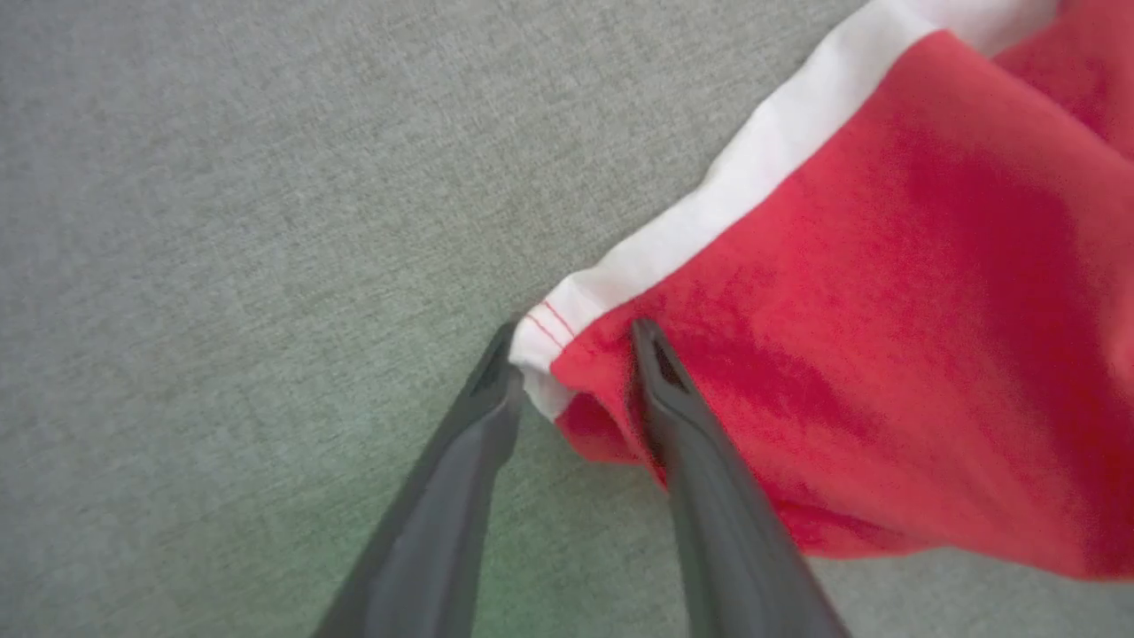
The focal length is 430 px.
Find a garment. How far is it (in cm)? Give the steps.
Position in the image: (841, 310)
Edge pixels: (821, 42), (821, 556)
Size in pixels = 556 - 42 = 514 px
True size ≈ 12.2 cm
Depth = focal length × true size / size in pixels = 430 × 12.2 / 514 = 10.2 cm
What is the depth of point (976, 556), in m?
0.097
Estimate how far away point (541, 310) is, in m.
0.096
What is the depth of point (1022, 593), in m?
0.097
